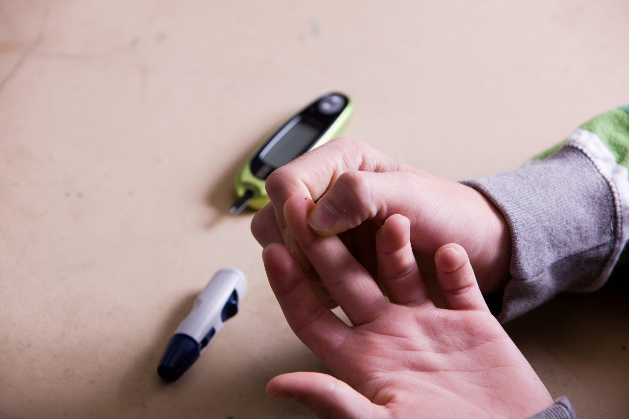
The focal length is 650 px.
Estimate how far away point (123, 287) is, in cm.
36.6
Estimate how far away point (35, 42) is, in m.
0.52
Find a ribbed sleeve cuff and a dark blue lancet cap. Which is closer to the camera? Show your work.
Ribbed sleeve cuff: at (555, 227), depth ≈ 35.6 cm
Dark blue lancet cap: at (178, 357), depth ≈ 32.4 cm
Comparison: 32.4 < 35.6
Answer: dark blue lancet cap
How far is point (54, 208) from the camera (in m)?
0.41
